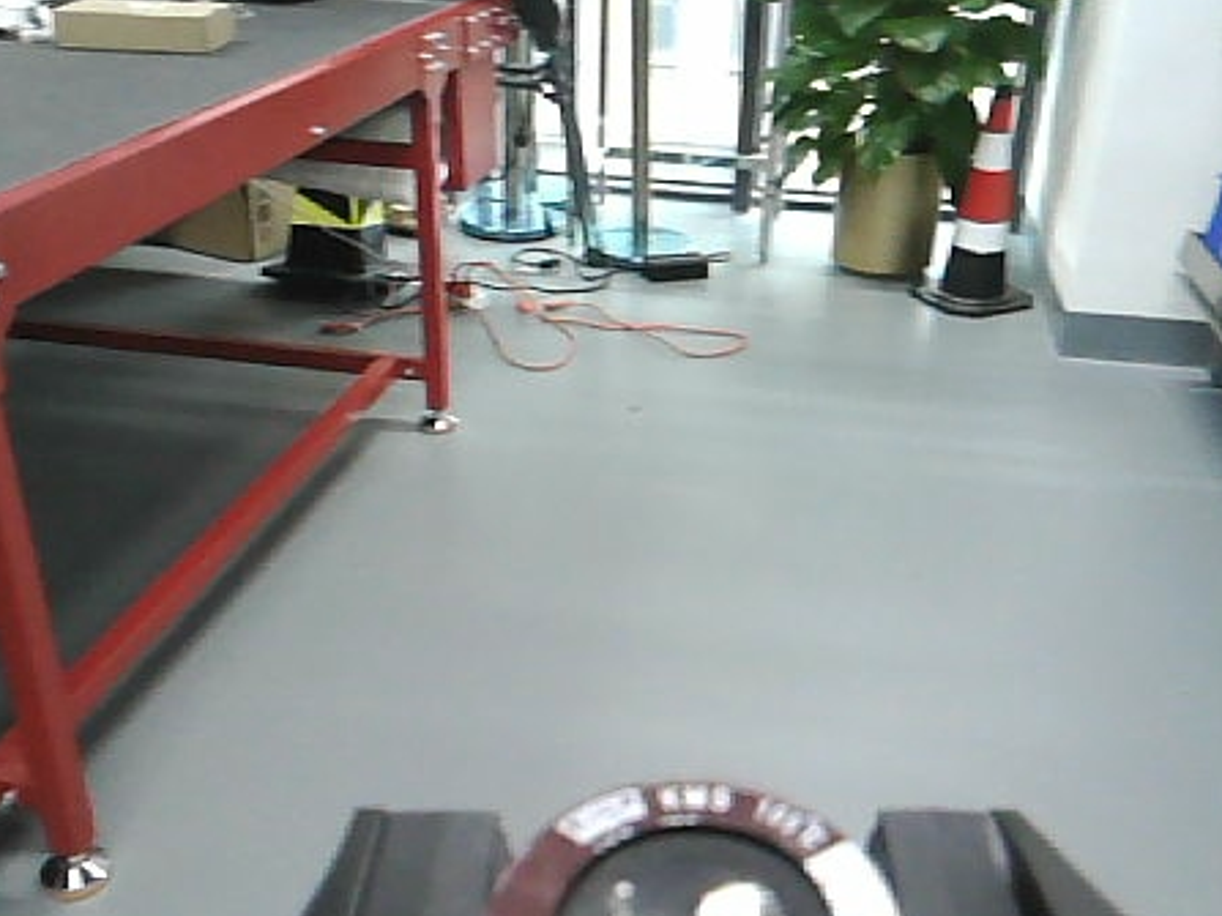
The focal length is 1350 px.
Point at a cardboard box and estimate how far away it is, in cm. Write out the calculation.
Location: (94, 23)
Edges: (56, 24), (233, 24)
Apparent span = 233 − 56 = 177 px
Real span ≈ 25.4 cm
Depth = focal length × real span / apparent span = 1350 × 25.4 / 177 = 193.7 cm
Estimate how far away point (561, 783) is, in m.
1.76
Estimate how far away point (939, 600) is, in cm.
219.6
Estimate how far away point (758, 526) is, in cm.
239.7
